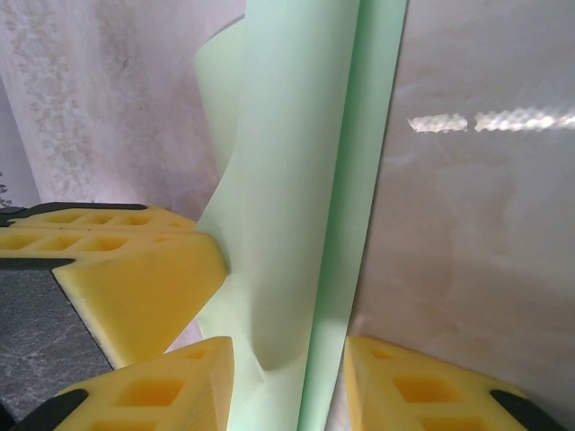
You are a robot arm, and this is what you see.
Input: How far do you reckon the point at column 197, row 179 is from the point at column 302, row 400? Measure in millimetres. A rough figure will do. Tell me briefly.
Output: That's roughly 86mm.
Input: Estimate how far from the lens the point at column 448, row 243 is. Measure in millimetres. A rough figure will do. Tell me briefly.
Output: Approximately 67mm.
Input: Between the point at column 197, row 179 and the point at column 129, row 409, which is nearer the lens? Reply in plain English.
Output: The point at column 129, row 409, by the look of it.
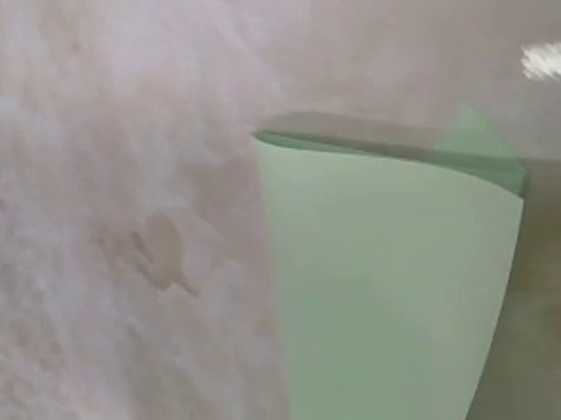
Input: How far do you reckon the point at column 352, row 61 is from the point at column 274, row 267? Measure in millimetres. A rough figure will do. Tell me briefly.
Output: That's roughly 64mm.
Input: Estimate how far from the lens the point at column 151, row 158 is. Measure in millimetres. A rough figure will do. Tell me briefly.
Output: Approximately 232mm.
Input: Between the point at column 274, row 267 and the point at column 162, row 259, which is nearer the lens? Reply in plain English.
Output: The point at column 274, row 267, by the look of it.
